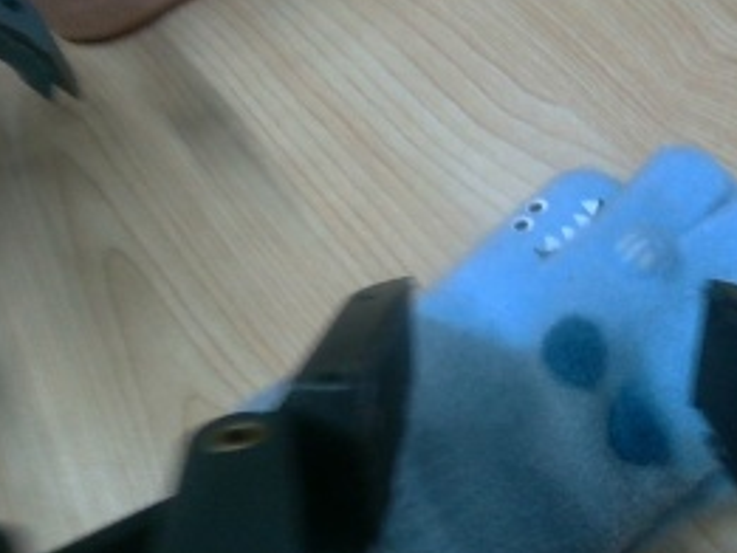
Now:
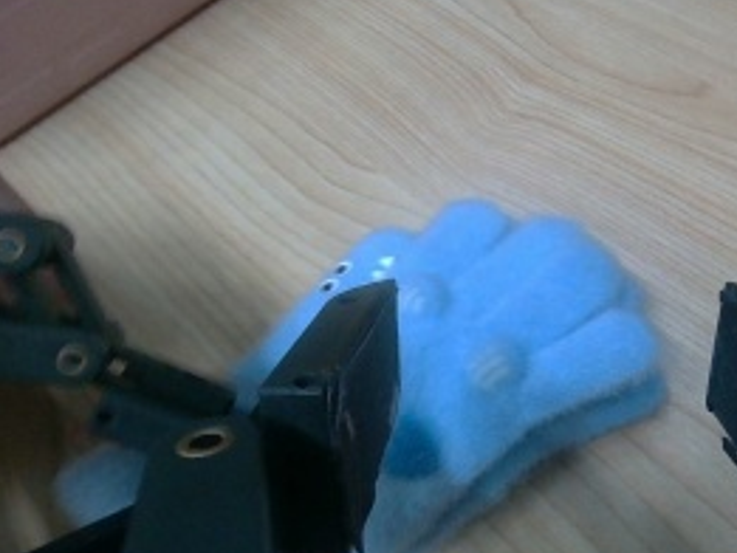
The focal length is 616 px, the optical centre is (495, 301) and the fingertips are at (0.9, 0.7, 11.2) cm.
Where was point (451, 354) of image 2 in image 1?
[677, 325]
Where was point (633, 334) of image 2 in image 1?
out of view
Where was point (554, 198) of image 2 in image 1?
out of view
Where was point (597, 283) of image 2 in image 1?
out of view
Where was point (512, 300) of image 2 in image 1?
out of view
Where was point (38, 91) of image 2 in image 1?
out of view
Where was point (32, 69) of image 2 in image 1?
out of view
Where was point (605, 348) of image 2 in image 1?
out of view
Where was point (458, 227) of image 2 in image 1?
[677, 178]
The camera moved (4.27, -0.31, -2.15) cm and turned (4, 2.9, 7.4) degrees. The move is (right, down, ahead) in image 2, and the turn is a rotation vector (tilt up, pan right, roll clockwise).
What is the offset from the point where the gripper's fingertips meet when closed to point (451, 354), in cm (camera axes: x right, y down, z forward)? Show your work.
Same point in image 1: (677, 325)
Lens distortion: small
Without the rotation = (677, 325) rotated by (-4, -2.9, -7.4) degrees = (649, 346)
Shift in x = 649 − 451 = 198 px
Pixels from centre = 649 − 495 = 154 px
Depth = (focal length × move right − pixels from centre × move ahead) / shift = (616 × 4.27 − 154 × (-2.15)) / 198 = (2630.32 − (-331.1)) / 198 = 2961.42 / 198 = 15.0 cm
Right of the camera = (x − centre x) × depth / focal length = (451 − 495) × 15.0 / 616 = -1.1 cm
Down from the camera = (y − centre y) × depth / focal length = (354 − 301) × 15.0 / 616 = 1.3 cm
From the fingertips = (right, down, depth) − fingertips = (-1.1, 1.3, 15.0) − (0.9, 0.7, 11.2) = (-2.0, 0.6, 3.8) cm
Between the fingers? no
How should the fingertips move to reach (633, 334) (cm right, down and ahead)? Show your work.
Same point in image 1: out of view, so can't triangulate
Depth ≈ 14.4 cm
Right of the camera = (x − centre x) × depth / focal length = (633 − 495) × 14.4 / 616 = 3.2 cm
Down from the camera = (y − centre y) × depth / focal length = (334 − 301) × 14.4 / 616 = 0.8 cm
From the fingertips = (right, down, depth) − fingertips = (3.2, 0.8, 14.4) − (0.9, 0.7, 11.2) = (2.3, 0.1, 3.2) cm
Between the fingers? no
